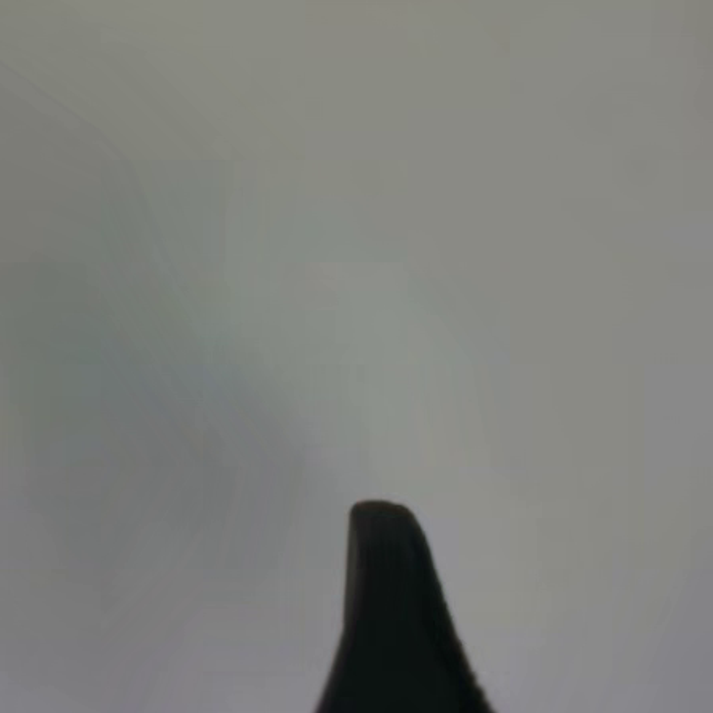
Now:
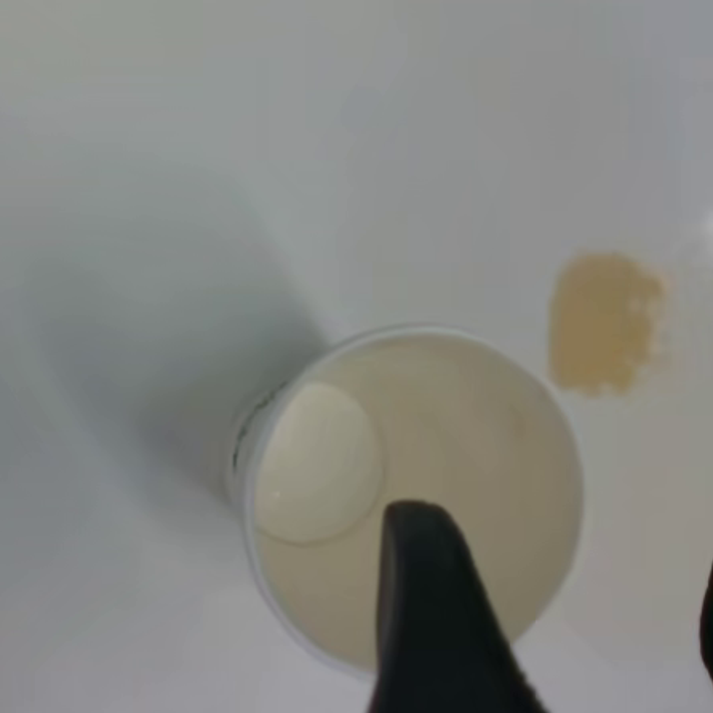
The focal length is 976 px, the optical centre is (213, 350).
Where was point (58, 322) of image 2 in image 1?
out of view
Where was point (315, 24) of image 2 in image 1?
out of view
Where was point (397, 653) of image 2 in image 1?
on the gripper
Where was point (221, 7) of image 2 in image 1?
out of view
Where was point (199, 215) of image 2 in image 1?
out of view
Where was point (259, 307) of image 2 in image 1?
out of view
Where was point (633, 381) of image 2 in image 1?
out of view
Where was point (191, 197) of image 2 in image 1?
out of view
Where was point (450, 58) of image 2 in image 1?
out of view
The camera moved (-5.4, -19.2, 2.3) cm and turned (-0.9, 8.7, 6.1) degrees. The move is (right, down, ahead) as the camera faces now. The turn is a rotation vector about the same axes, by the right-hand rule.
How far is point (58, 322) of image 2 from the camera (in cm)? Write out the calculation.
In image 1: out of view, so can't triangulate
Estimated depth ≈ 34.6 cm
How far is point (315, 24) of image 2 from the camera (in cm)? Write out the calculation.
In image 1: out of view, so can't triangulate
Estimated depth ≈ 36.5 cm
